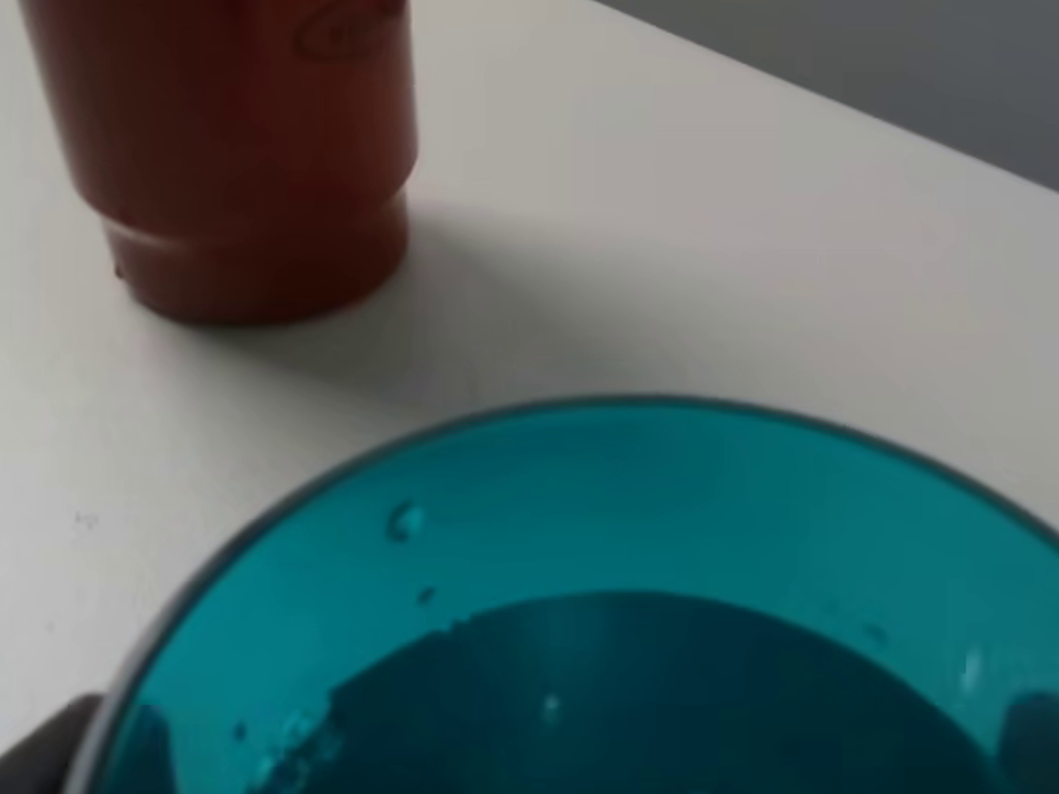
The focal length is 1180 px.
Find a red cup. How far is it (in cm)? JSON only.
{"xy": [223, 117], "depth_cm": 22.3}
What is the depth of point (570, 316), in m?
0.271
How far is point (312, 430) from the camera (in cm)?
24.0
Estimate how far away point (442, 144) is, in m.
0.326
